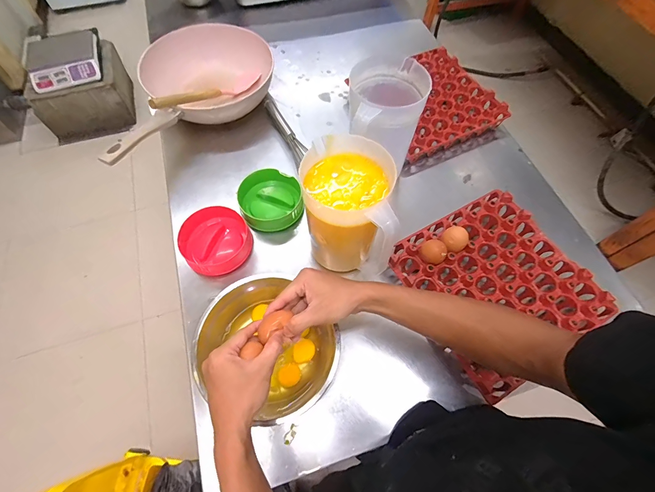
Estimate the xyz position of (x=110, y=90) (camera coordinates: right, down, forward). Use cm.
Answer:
(-113.7, -81.8, 168.9)

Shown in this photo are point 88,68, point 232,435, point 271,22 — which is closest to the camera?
point 232,435

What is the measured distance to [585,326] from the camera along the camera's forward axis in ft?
1.77

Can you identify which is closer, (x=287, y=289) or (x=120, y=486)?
(x=287, y=289)

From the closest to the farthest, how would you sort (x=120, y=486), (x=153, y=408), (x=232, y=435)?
(x=232, y=435) < (x=120, y=486) < (x=153, y=408)

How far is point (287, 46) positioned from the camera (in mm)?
926

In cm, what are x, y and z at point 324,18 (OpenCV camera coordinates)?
(-1.1, -75.5, 106.8)

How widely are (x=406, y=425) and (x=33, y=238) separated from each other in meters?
1.94

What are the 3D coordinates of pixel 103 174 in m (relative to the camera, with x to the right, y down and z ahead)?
(-1.157, -0.371, 1.659)

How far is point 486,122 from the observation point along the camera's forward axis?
0.74 m

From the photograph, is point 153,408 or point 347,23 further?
point 153,408

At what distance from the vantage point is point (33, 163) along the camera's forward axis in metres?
1.77

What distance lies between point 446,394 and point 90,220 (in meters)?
1.78

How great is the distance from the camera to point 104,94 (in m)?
1.69

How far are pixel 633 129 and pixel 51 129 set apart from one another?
3.24m

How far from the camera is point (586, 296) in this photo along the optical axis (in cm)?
56.1

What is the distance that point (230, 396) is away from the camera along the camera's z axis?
33.8cm

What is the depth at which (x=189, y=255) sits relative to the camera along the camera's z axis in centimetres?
58.7

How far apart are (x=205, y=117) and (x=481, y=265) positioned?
2.122 ft

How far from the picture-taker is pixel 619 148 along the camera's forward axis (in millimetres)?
1864

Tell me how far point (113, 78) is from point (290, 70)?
146.4 centimetres

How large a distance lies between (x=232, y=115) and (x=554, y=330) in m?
0.73

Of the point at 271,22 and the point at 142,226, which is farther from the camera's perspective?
the point at 142,226
